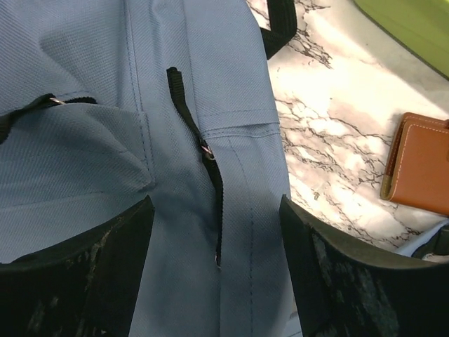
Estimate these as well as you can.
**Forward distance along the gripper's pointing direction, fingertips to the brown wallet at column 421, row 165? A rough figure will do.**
7 centimetres

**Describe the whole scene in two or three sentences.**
A blue-grey fabric item with stitched seams, zippers and black straps lies on a marbled white surface, filling most of the view. Two dark gripper fingers reach in from the bottom edge. A brown wallet-like item sits at the right, and part of a green object shows in the top right corner.

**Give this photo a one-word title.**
Zippers

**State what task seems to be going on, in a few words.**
Handling a zippered fabric item

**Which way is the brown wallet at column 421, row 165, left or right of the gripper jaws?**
right

